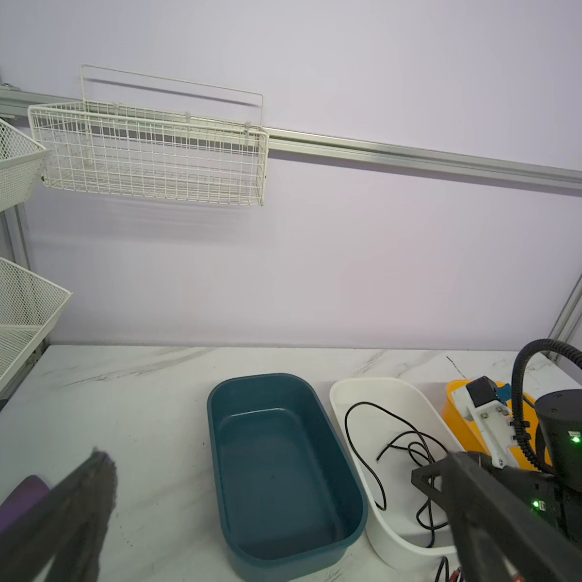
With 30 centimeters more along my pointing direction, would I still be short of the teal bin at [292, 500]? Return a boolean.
False
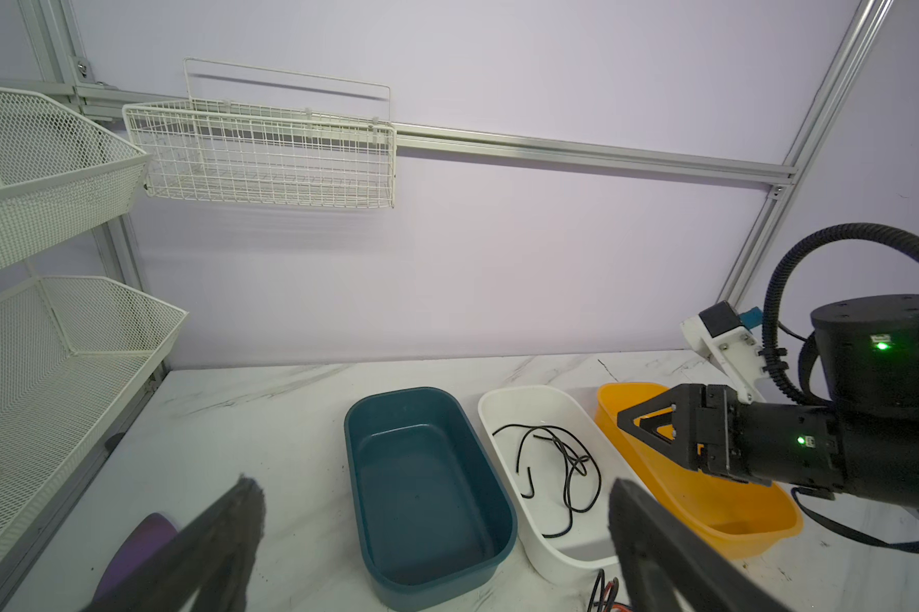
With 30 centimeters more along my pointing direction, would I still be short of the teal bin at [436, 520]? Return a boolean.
False
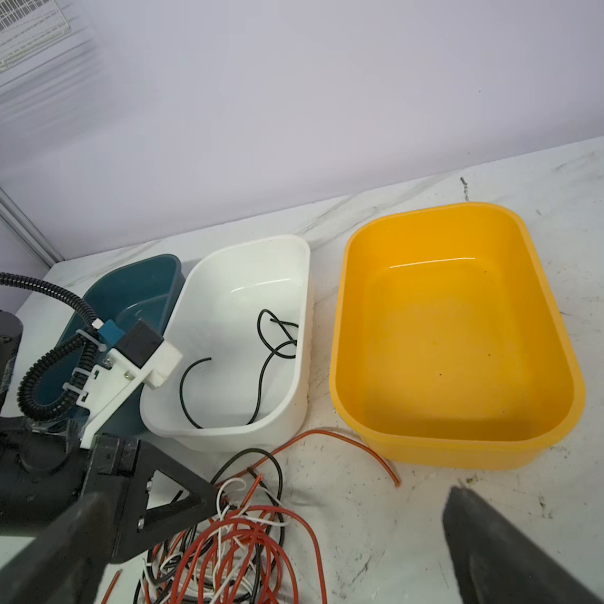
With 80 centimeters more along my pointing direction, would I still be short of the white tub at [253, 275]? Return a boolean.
False
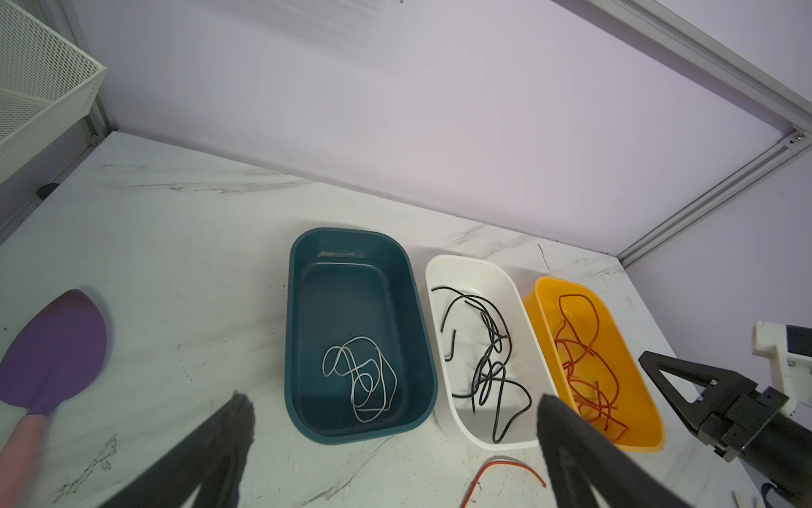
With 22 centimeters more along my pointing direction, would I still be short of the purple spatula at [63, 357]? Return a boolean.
False
